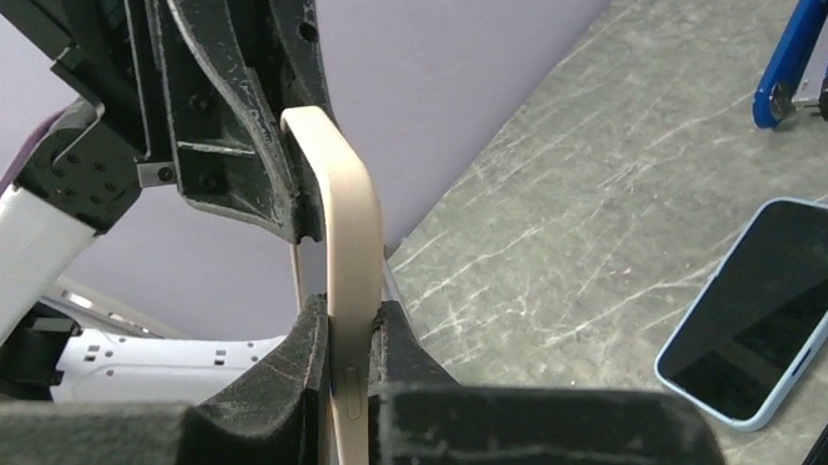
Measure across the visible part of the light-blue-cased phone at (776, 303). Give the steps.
Real span ≈ 7.7 cm
Opposite edges: (720, 263), (824, 338)
Span in pixels = sqrt((824 - 720)^2 + (338 - 263)^2) = 128 px
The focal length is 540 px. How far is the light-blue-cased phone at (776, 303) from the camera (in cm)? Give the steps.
Depth = focal length * real span / span in pixels = 540 * 7.7 / 128 = 32.5 cm
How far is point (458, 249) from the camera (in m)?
0.645
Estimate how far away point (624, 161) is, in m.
0.508
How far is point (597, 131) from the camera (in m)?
0.559
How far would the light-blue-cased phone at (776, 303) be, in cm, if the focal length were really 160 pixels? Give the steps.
Depth = focal length * real span / span in pixels = 160 * 7.7 / 128 = 9.6 cm
